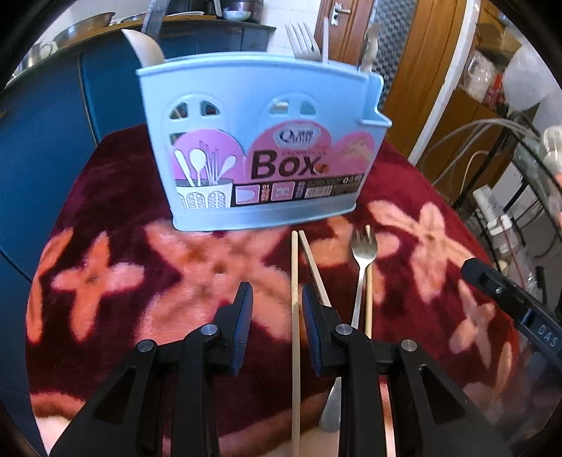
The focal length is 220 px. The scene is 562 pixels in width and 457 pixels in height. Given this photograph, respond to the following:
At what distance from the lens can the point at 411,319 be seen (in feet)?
0.483

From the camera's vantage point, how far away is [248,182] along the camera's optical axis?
6.15 inches

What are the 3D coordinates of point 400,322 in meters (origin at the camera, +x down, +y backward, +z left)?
(0.071, -0.146, -0.098)

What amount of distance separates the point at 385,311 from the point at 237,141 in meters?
0.166

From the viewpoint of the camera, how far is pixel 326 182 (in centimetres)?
18.0

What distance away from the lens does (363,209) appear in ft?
0.764

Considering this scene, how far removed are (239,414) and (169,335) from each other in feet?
0.229

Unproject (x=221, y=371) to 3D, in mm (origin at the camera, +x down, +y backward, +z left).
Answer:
(50, -66, 22)

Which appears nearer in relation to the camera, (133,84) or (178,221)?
(178,221)

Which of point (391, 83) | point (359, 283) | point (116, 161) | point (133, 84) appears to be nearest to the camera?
point (359, 283)

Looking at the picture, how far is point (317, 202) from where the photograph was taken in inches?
7.74

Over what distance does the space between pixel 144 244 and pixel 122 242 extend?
2.6cm

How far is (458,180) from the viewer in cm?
82.5

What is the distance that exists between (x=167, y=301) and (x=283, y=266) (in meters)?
0.094

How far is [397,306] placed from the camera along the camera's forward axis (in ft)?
0.507

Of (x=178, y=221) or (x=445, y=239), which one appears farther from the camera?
(x=445, y=239)

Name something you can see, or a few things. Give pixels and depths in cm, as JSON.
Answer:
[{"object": "red flowered cloth", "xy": [105, 274], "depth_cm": 13.7}, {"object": "light blue utensil box", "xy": [260, 140], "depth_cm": 12.9}, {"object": "metal fork", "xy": [364, 267], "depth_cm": 16.4}]

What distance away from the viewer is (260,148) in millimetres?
134
